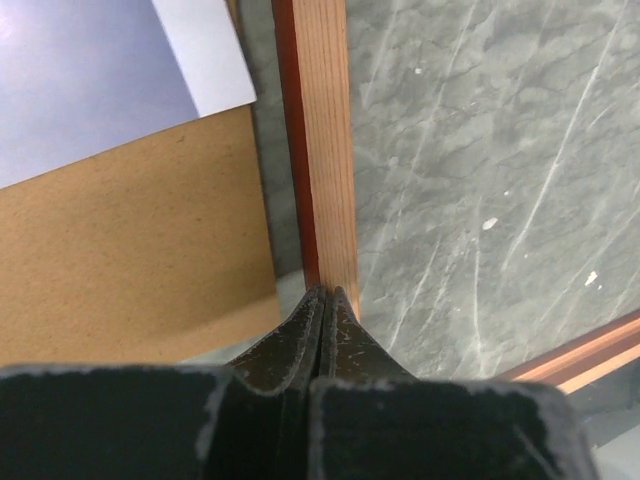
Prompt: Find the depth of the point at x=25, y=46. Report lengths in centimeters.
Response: 10.2 centimeters

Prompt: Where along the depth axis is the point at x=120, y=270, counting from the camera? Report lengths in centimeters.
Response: 13.4 centimeters

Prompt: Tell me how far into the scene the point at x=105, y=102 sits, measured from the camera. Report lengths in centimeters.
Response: 11.2 centimeters

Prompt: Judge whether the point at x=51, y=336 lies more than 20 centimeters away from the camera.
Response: No

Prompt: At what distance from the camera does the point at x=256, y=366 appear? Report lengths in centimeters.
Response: 8.0 centimeters

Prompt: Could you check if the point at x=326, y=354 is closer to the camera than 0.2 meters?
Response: Yes

